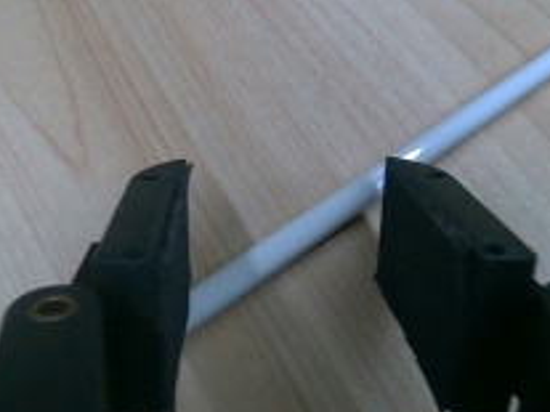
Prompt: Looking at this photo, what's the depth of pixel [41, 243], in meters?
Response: 0.109 meters.

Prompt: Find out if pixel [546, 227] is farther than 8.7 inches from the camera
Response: No.

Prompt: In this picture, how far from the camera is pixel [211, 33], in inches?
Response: 4.8 inches.

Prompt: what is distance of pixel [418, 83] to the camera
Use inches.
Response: 4.8 inches.

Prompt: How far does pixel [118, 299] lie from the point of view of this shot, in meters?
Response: 0.068 meters.

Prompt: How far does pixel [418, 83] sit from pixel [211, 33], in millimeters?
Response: 45 millimeters.

